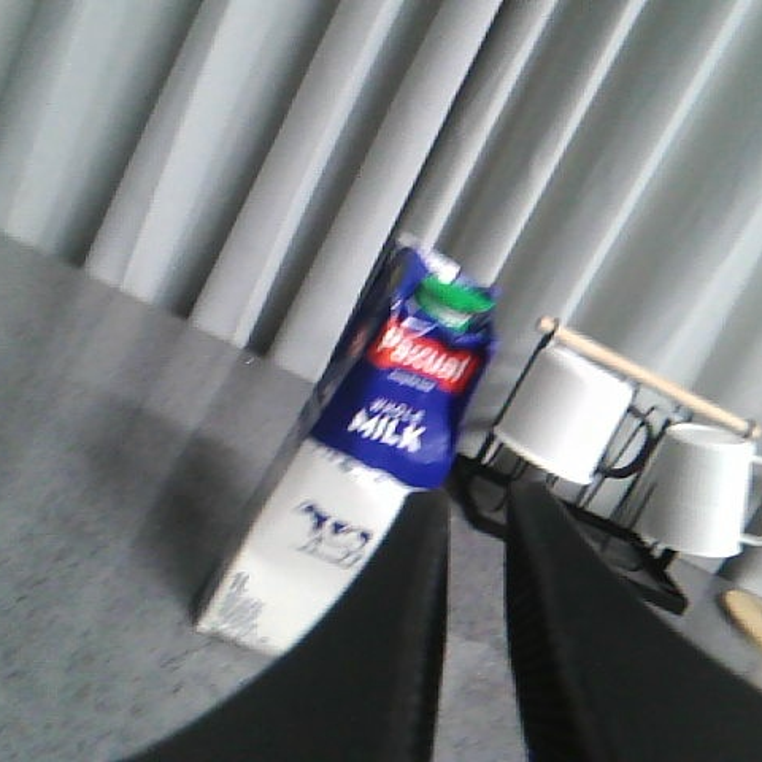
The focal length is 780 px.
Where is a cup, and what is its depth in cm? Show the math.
Pixel: (692, 515)
Opposite edges: (697, 554), (735, 435)
Apparent size = sqrt((735 - 697)^2 + (554 - 435)^2) = 125 px
Actual size: about 10.9 cm
Depth = focal length * actual size / apparent size = 780 * 10.9 / 125 = 68.0 cm
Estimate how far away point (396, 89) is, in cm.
76.7
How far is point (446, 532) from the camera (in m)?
0.104
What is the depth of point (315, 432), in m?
0.346
